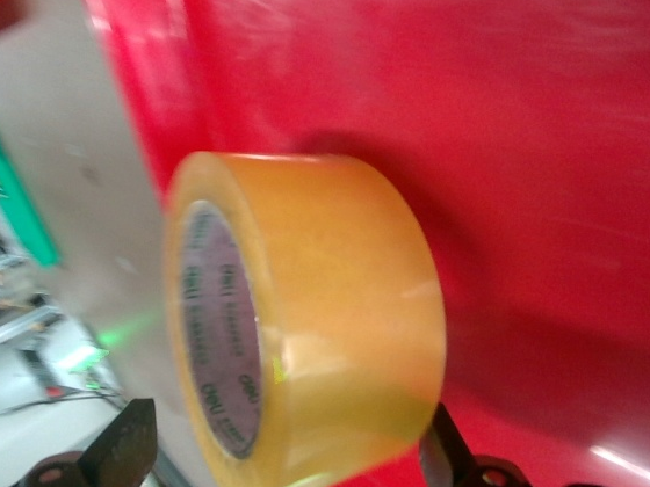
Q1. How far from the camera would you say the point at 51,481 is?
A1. 4 in

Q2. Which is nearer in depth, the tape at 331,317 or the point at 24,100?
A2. the tape at 331,317

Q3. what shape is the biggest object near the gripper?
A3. a round, hollow roll

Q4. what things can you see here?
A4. a roll of tape, a red surface, dark gripper fingers, a green object and some blurry clutter

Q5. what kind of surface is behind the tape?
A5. it's a smooth, shiny red surface with a grey area next to it.

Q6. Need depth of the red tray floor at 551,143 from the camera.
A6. 4 in

